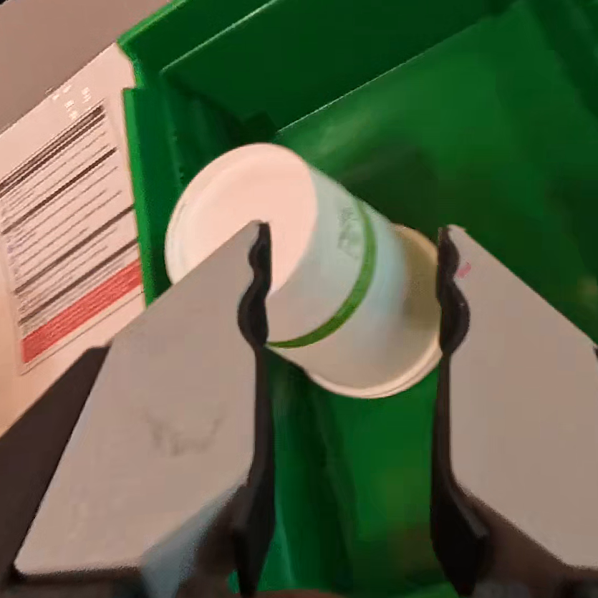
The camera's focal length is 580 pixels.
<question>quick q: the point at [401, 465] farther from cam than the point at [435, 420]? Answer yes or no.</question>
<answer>yes</answer>
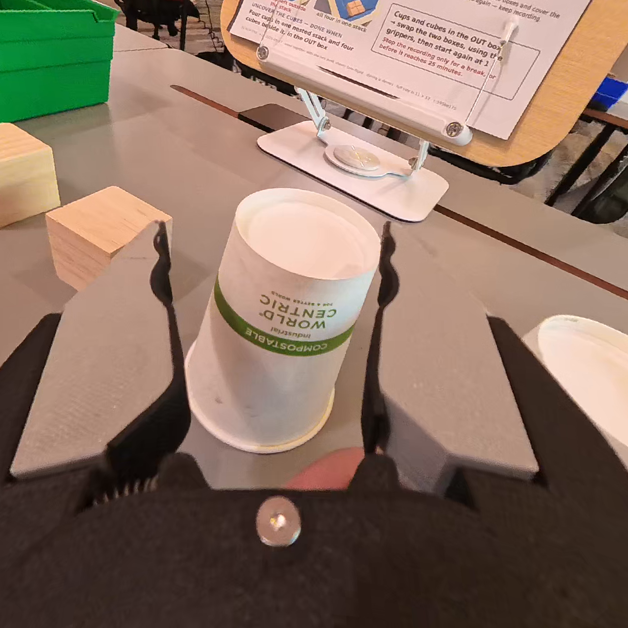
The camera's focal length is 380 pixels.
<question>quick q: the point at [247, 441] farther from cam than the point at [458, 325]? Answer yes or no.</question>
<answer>yes</answer>
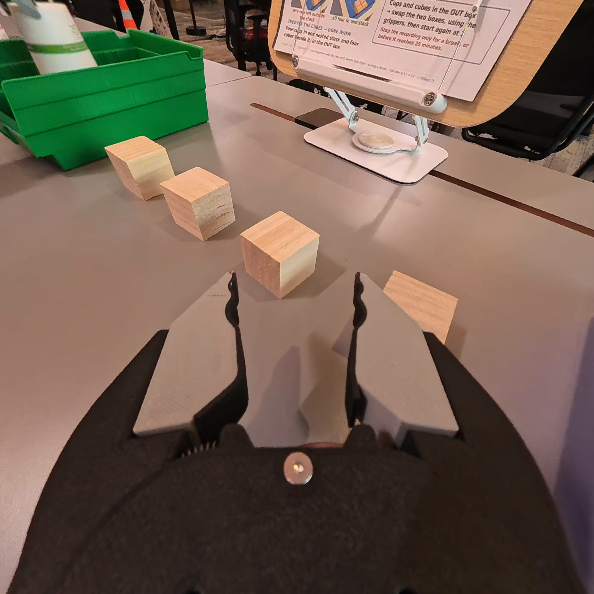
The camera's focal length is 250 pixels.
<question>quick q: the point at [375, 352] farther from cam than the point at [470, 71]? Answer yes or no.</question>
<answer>no</answer>
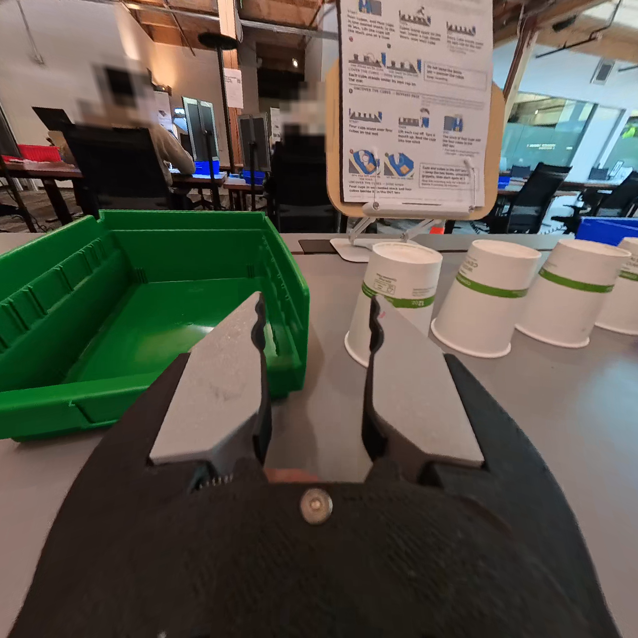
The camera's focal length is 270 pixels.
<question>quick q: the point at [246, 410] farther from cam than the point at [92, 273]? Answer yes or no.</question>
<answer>no</answer>
